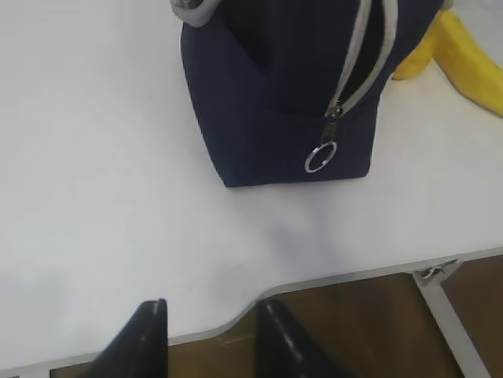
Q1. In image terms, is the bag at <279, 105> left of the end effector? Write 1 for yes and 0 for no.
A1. 0

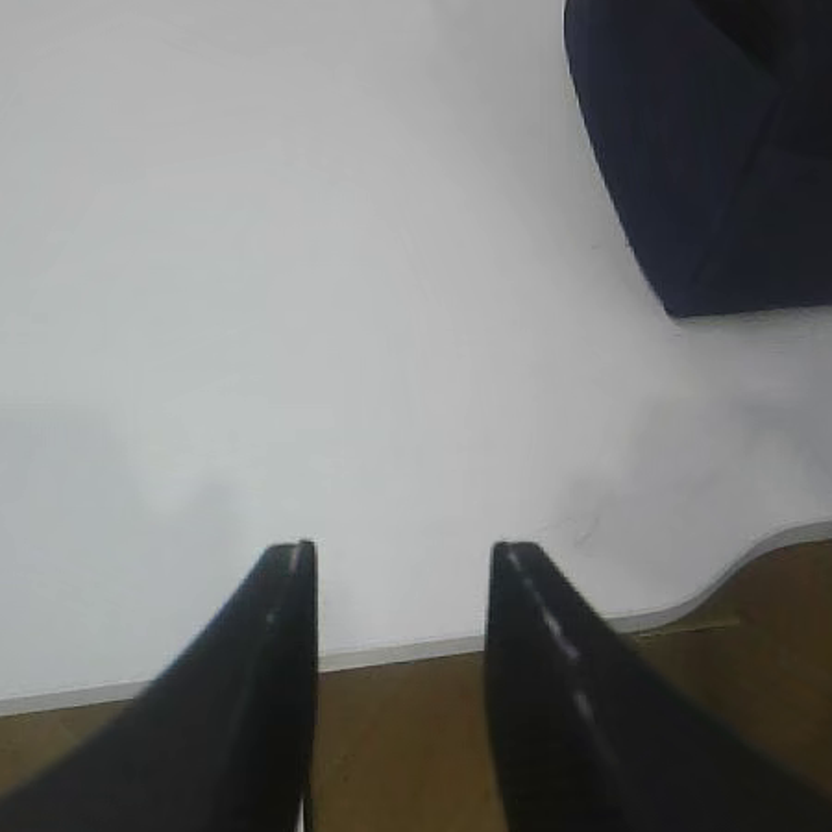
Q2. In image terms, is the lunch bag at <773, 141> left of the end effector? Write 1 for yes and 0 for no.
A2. 0

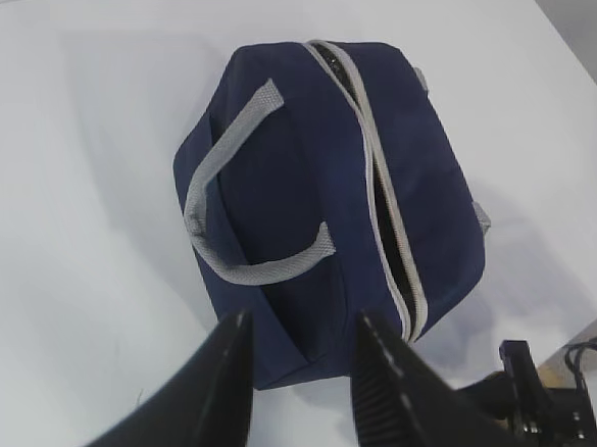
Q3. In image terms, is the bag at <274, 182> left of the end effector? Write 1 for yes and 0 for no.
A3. 1

